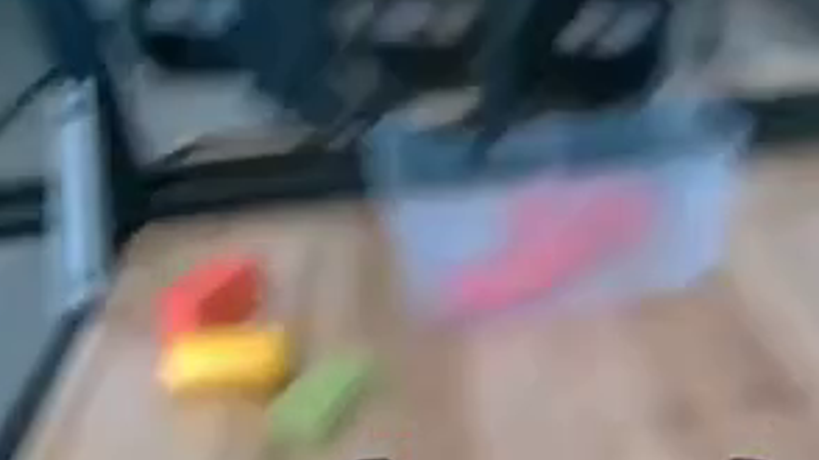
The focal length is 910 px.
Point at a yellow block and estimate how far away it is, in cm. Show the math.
Location: (229, 358)
Opposite edges: (160, 359), (291, 359)
Apparent span = 291 - 160 = 131 px
Actual span ~ 7.0 cm
Distance = focal length * actual span / apparent span = 910 * 7.0 / 131 = 48.6 cm
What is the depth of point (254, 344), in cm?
47.6
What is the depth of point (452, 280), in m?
0.495
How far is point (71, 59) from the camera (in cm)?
59.2
